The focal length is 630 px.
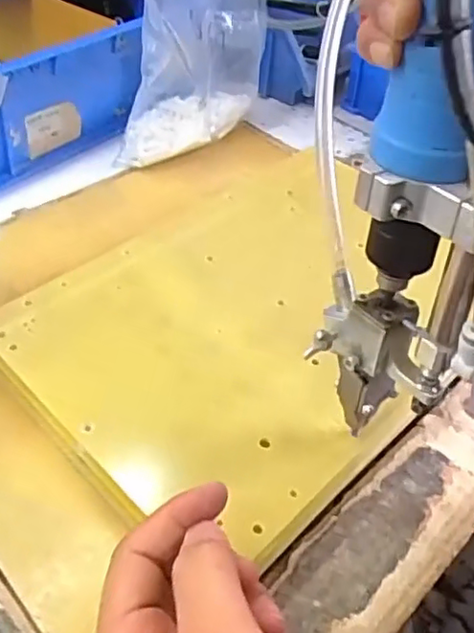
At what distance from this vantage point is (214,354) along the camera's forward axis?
13.88 inches

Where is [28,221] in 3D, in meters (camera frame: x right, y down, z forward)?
(-0.155, -0.071, 0.465)

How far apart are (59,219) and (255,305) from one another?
183 millimetres

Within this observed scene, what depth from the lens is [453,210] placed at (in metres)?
0.204

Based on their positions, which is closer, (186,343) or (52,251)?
(186,343)

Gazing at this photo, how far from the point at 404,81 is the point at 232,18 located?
0.360m

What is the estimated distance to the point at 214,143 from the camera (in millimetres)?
545

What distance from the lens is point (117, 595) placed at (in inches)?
8.67

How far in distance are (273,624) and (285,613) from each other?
0.067 metres

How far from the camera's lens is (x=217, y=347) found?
1.170 feet

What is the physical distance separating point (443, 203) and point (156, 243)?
0.239 metres

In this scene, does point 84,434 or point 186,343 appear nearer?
point 84,434

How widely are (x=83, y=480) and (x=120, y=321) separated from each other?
86 millimetres

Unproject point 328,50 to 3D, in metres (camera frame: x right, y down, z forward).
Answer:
(0.041, -0.118, 0.270)

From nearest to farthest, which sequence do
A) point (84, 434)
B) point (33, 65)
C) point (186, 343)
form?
1. point (84, 434)
2. point (186, 343)
3. point (33, 65)

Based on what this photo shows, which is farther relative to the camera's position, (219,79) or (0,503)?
(219,79)

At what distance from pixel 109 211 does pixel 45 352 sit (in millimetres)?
174

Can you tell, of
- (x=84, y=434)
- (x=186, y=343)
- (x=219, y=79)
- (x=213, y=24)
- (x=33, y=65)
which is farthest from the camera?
(x=219, y=79)

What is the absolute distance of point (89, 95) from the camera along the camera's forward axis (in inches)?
20.21

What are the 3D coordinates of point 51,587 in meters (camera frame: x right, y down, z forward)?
(-0.083, 0.120, 0.297)

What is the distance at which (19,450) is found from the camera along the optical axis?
0.339 meters

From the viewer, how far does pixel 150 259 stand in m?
0.400

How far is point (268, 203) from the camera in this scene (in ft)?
1.492
